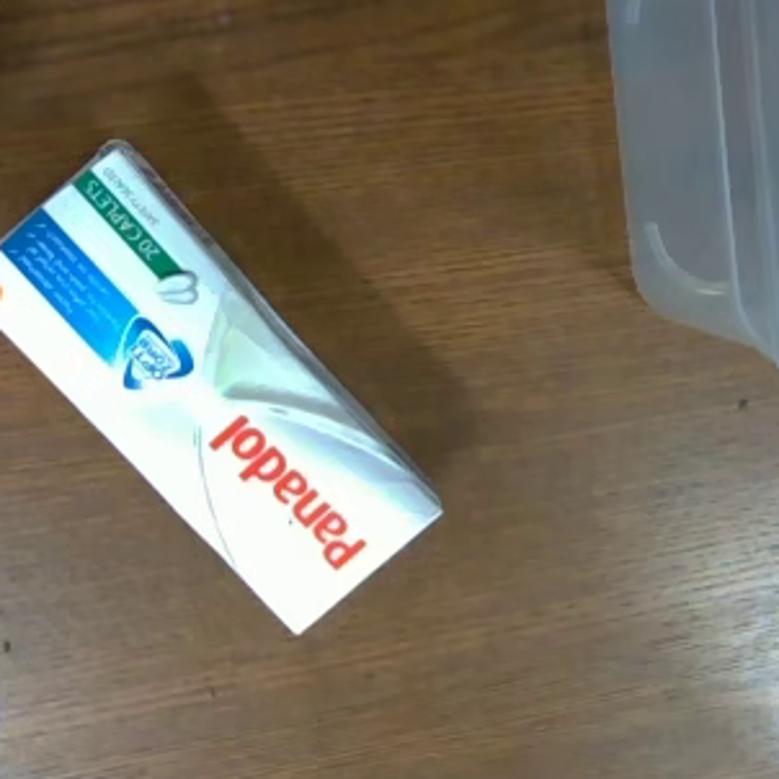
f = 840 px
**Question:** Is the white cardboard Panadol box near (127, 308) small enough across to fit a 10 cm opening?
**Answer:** Yes

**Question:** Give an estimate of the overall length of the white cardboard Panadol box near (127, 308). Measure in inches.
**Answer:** About 4.7 in

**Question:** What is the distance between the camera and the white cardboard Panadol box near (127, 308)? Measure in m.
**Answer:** About 0.197 m

